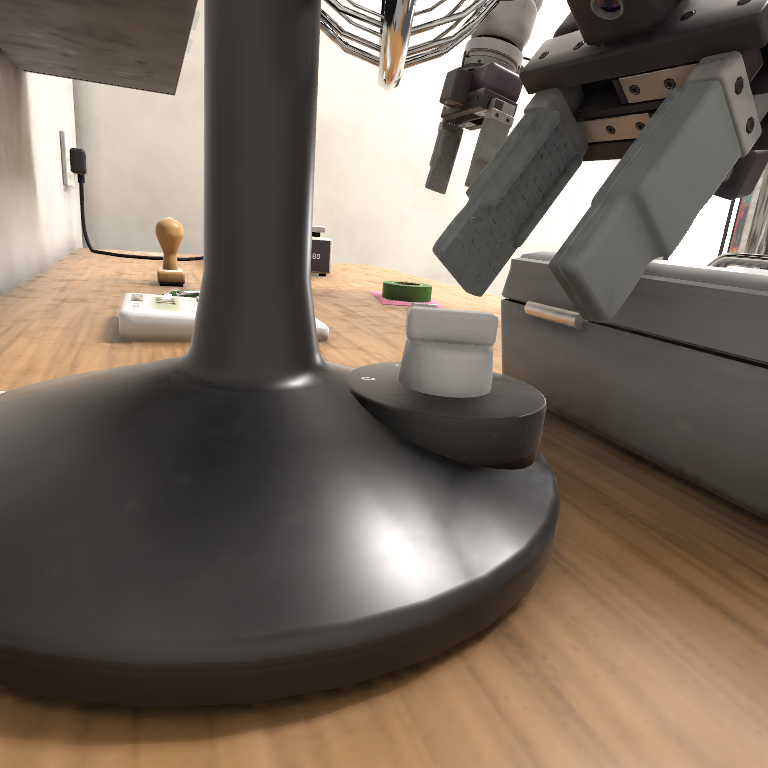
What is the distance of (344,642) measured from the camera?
0.341 feet

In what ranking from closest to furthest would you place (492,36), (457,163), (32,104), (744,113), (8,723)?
(8,723)
(744,113)
(492,36)
(32,104)
(457,163)

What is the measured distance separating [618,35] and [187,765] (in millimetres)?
242

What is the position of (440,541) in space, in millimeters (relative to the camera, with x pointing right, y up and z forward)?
(13, -37, 130)

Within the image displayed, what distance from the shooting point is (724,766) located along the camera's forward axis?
10.0cm

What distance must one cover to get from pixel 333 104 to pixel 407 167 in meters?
0.225

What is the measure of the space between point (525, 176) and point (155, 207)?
3.725 feet

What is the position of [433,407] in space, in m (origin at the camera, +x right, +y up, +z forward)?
(0.015, -0.007, 0.168)

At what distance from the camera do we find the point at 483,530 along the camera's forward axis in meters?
0.138

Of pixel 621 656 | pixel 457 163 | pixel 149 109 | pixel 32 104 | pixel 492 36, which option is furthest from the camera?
pixel 457 163

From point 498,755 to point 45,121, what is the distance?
929 mm

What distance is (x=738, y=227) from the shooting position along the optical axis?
2.359 m

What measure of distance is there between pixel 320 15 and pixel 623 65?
0.358 feet

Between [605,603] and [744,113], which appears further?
[744,113]

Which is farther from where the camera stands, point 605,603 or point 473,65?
point 473,65

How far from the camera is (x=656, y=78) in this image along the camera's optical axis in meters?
0.193

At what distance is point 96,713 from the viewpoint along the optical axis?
99 mm

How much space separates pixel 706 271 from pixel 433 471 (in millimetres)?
146

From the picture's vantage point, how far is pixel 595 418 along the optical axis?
0.866ft

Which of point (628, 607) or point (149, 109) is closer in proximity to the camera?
point (628, 607)

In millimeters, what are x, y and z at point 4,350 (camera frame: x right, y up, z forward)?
(-222, 20, 324)

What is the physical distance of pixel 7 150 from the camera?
550 millimetres

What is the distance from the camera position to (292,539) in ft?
0.395
